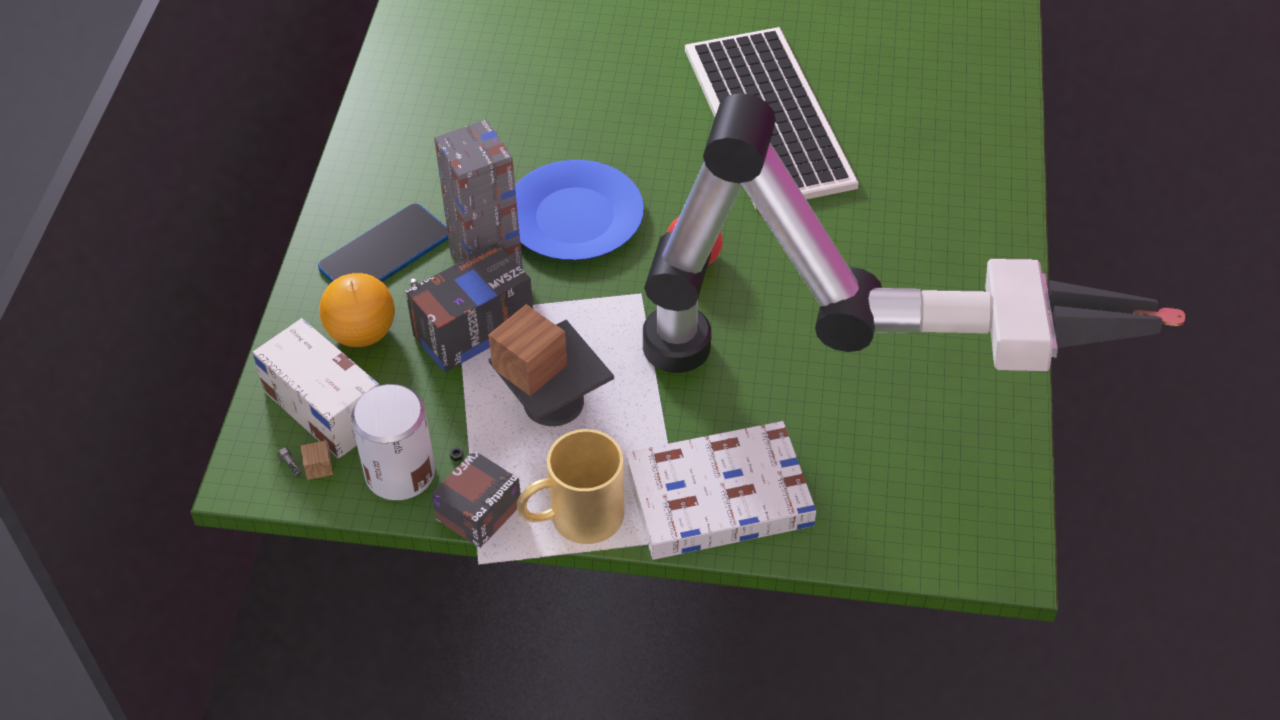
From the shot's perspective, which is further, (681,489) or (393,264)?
(393,264)

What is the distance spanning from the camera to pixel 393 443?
1.634m

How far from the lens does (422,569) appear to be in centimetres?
255.7

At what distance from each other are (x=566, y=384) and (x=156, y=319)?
641 mm

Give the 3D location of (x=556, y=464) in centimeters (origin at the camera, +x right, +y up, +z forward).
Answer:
(-8.5, -10.6, 166.3)

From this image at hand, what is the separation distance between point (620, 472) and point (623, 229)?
0.415 meters

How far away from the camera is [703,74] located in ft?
6.922

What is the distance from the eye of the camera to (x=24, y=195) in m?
3.077

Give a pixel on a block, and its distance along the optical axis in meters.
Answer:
(528, 349), 1.686 meters

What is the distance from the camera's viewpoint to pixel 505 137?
6.755 ft

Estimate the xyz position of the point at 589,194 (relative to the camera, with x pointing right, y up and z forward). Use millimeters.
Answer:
(-61, 201, 1989)

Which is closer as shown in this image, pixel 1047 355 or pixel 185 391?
pixel 1047 355

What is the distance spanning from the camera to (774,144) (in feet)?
6.638

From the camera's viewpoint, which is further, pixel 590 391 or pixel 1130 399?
pixel 1130 399

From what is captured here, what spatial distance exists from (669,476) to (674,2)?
802mm

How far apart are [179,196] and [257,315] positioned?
1.256ft

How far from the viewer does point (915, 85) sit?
6.938ft

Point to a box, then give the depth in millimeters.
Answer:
(478,191), 1778 millimeters

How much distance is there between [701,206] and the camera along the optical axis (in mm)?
1626
